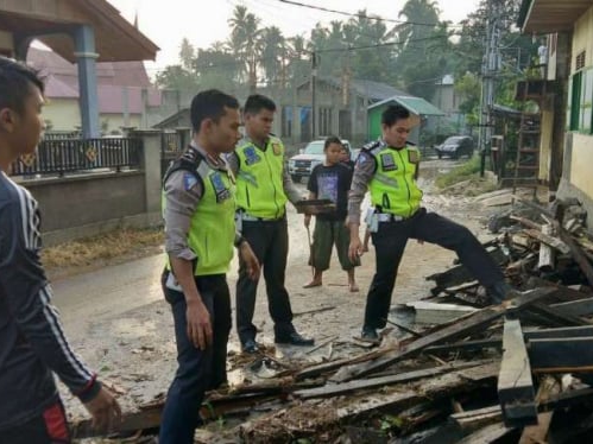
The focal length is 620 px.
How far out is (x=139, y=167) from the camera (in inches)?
480

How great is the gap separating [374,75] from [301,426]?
70.9 m

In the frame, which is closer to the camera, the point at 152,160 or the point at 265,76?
the point at 152,160

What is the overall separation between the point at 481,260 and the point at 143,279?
4939mm

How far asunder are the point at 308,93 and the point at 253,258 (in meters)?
41.5

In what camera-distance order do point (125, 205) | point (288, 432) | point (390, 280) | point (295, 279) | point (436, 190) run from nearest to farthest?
1. point (288, 432)
2. point (390, 280)
3. point (295, 279)
4. point (125, 205)
5. point (436, 190)

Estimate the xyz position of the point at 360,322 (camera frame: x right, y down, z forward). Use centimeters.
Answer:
(64, 100, 617)

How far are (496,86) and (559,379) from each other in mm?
29658

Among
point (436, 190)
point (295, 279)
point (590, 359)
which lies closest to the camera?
point (590, 359)

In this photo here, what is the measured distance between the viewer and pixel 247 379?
4679 mm

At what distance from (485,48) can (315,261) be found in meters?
26.2

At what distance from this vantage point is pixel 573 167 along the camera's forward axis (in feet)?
38.7

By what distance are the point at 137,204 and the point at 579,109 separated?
28.5ft

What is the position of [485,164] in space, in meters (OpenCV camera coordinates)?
(7.83, -2.39, 25.51)

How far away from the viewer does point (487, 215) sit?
48.8 ft

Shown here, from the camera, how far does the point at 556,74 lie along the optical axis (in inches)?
669

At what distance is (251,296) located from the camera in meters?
5.17

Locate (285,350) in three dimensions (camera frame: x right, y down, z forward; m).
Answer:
(-0.09, 1.11, 5.31)

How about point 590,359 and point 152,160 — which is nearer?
point 590,359

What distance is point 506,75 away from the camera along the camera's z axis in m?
31.0

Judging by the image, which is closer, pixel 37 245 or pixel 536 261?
pixel 37 245

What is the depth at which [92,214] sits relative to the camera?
10.9m

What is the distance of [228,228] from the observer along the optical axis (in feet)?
11.6
